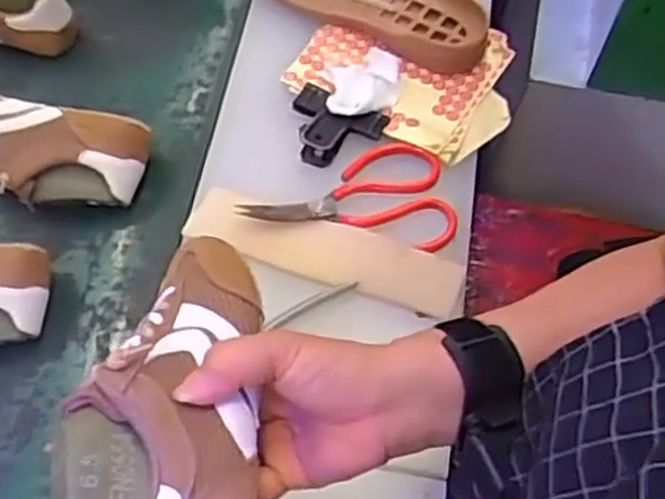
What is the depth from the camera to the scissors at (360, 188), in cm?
71.2
